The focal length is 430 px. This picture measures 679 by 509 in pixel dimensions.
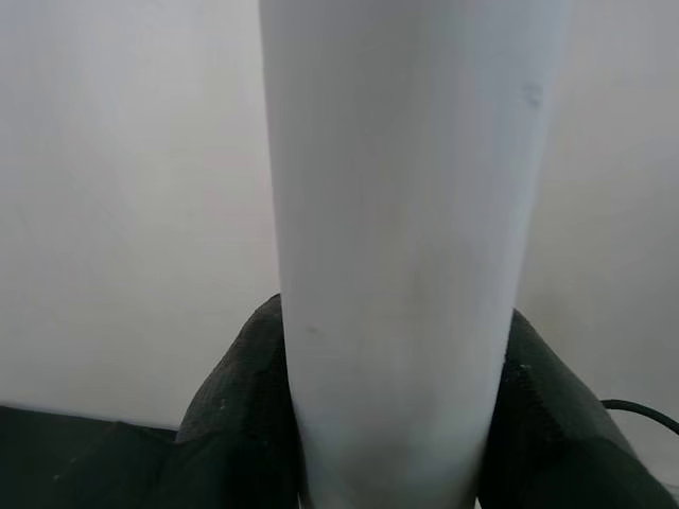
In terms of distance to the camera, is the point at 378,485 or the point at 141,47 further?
the point at 141,47

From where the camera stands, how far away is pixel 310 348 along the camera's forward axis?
60mm

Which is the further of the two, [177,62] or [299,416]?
[177,62]

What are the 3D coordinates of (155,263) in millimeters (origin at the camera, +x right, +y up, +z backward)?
(-172, -8, -392)

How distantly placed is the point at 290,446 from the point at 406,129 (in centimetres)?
4.7

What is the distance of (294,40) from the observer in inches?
2.19

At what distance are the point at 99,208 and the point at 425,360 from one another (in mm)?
396

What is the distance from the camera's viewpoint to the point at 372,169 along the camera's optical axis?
2.29 inches

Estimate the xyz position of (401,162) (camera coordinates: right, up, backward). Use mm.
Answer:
(7, 12, -58)

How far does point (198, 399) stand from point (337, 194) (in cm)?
3.5

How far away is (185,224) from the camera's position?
368 millimetres

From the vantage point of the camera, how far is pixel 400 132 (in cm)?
5.6

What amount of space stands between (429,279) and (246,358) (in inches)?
1.20

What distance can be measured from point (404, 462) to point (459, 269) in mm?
28

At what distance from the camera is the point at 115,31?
0.305m

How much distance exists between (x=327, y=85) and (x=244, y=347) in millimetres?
42

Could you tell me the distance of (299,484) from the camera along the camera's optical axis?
0.068 m

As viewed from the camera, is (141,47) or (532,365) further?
(141,47)

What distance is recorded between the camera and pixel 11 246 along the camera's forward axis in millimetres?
416

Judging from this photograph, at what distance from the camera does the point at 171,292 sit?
1.321 ft

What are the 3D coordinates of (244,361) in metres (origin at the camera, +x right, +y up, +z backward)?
(-0.015, -0.016, -0.066)
